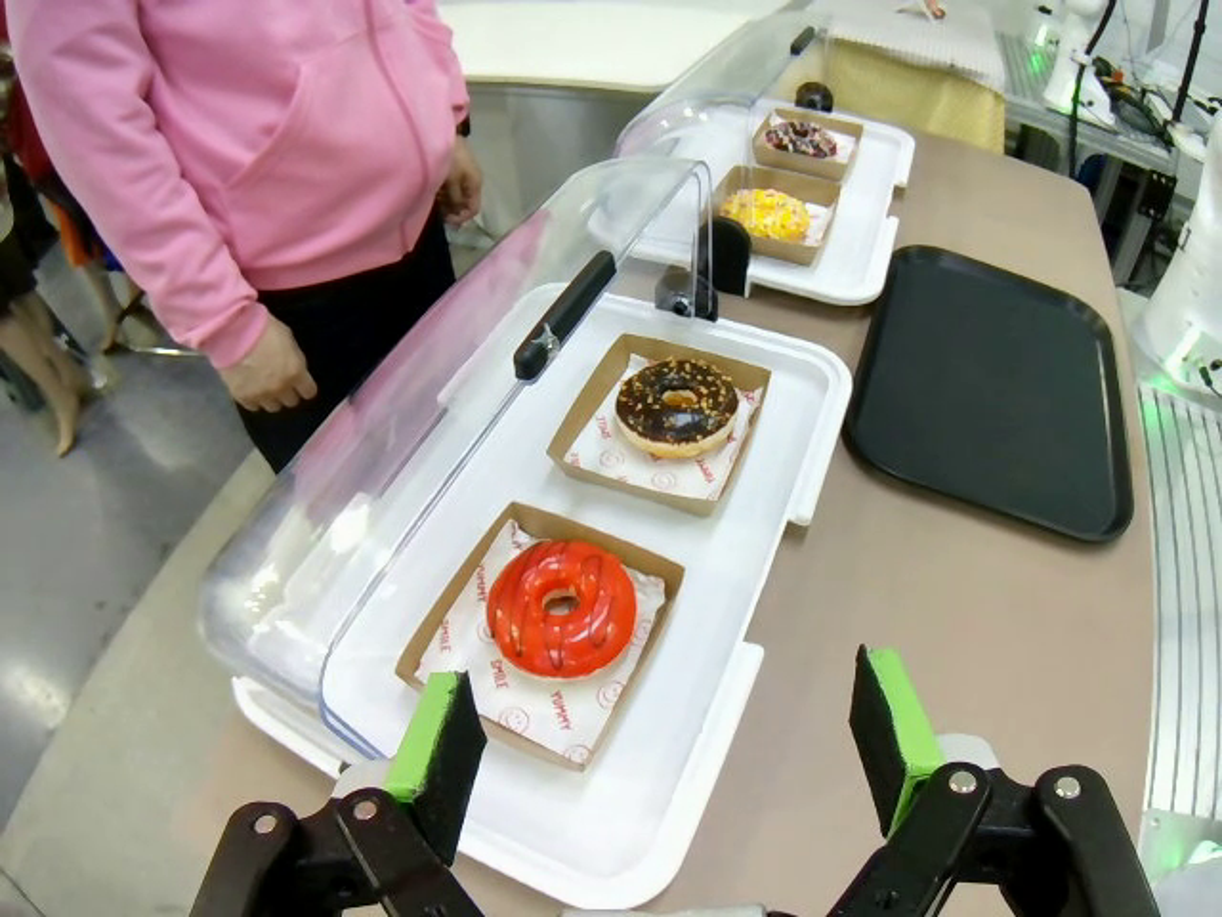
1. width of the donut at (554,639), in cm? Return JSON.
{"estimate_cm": 9.0}
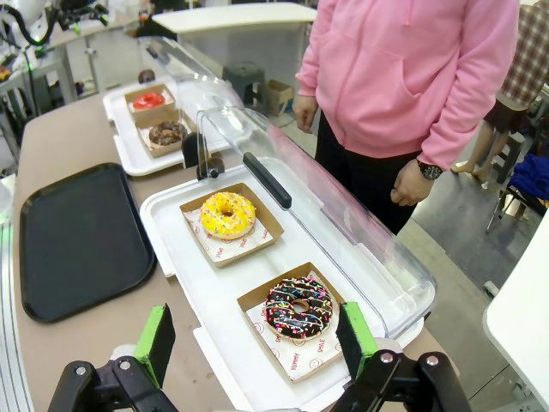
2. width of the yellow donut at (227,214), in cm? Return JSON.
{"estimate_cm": 9.2}
